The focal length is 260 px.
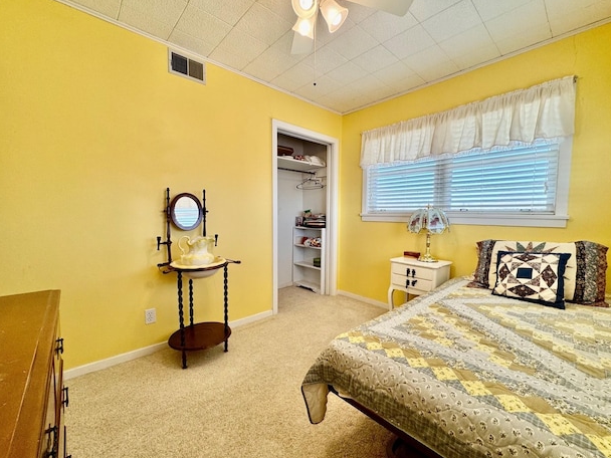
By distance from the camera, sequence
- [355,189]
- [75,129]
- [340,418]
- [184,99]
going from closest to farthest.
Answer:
[340,418] → [75,129] → [184,99] → [355,189]

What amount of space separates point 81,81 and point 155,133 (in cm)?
51

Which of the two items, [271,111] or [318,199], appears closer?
[271,111]

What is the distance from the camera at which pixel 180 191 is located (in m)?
2.30

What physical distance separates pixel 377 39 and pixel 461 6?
58 cm

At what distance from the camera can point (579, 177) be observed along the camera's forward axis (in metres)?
1.89

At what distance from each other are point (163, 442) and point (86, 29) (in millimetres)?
2680

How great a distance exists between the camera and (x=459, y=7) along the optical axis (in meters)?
1.69

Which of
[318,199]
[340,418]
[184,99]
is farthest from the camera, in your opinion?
[318,199]

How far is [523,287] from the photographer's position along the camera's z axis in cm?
168

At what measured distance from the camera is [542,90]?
1.99 metres

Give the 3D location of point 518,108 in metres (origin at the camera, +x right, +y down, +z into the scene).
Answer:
(1.76, -0.99, 2.10)

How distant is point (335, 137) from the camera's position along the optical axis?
3553mm

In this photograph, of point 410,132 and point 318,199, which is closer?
point 410,132

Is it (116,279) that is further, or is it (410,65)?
(410,65)

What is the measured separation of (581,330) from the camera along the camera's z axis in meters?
1.22

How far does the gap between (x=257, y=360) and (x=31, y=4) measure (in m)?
2.86

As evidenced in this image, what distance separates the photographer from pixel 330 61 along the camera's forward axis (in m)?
2.35

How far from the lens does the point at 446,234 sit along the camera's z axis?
2638 mm

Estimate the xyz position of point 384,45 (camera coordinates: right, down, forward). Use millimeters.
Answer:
(644, -1490, 2097)

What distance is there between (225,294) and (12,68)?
2.03m

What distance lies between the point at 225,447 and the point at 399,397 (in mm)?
1011

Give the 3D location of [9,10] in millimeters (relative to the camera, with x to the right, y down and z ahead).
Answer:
(-1801, -1331, 1629)
